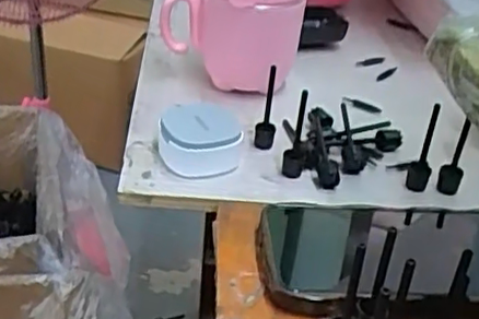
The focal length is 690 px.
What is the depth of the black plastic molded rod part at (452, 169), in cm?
45.8
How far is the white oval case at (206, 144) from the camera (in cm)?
48.3
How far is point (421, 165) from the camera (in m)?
0.451
